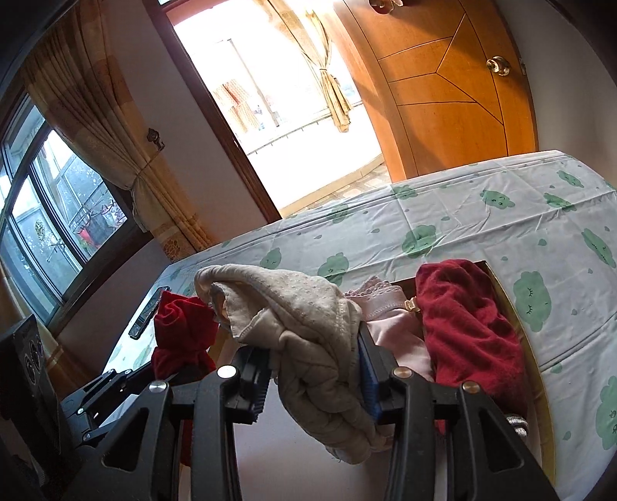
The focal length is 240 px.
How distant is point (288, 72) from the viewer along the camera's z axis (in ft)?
6.259

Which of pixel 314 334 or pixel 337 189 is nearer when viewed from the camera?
pixel 314 334

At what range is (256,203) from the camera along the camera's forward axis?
1063 millimetres

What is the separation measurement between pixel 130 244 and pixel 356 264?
1.174m

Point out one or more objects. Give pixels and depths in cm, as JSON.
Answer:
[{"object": "pink garment", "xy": [390, 324], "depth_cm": 16.9}, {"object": "dark red rolled garment", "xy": [467, 328], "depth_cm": 12.5}]

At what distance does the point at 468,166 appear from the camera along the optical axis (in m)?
0.355

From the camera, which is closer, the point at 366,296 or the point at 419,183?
the point at 366,296

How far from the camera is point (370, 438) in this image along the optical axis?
8.9cm

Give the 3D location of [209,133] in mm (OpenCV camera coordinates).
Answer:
(-438, -569, 841)

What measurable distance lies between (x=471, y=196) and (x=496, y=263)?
0.492ft

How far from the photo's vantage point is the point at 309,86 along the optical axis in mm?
2048

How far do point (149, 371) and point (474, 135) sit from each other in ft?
3.239

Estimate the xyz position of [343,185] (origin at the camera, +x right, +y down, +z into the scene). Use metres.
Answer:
(0.375, -0.943, 2.664)

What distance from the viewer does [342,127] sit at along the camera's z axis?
91.35 inches

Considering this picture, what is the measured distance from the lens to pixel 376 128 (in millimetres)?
1188

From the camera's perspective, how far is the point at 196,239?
0.954 m

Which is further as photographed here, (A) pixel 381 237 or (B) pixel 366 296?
(A) pixel 381 237
